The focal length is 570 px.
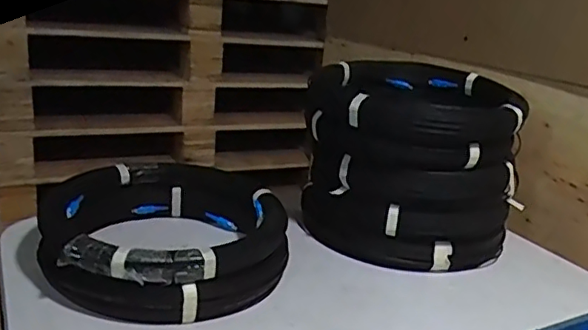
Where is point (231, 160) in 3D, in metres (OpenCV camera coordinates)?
(-0.178, -0.014, 1.620)

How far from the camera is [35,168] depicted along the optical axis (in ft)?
4.533

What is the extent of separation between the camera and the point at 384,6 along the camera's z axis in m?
1.422

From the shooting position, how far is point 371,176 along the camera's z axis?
76.0 centimetres

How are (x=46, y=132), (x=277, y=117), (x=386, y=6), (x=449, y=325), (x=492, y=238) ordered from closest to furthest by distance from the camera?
(x=449, y=325) < (x=492, y=238) < (x=46, y=132) < (x=386, y=6) < (x=277, y=117)

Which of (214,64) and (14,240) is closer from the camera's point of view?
(14,240)

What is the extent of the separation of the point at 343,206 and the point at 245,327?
0.239 meters

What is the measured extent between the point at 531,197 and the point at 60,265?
2.585 ft

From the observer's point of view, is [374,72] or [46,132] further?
[46,132]

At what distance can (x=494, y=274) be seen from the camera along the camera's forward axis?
2.593ft

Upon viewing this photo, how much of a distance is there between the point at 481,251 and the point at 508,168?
12.3 centimetres

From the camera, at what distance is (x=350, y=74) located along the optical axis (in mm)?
918

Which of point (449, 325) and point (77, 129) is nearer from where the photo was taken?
point (449, 325)

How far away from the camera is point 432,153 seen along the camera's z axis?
72.4 centimetres

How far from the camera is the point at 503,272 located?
79.6 cm

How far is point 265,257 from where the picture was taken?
0.658 meters

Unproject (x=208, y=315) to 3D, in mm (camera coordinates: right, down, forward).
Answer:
(-93, 163, 619)

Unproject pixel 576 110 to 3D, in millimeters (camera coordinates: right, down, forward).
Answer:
(465, -90, 939)

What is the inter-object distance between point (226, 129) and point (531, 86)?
82.7 cm

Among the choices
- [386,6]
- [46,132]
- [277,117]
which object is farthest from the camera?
[277,117]

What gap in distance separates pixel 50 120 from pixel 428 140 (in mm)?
920

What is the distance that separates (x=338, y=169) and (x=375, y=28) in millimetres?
778

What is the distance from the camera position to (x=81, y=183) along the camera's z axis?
74.4 cm
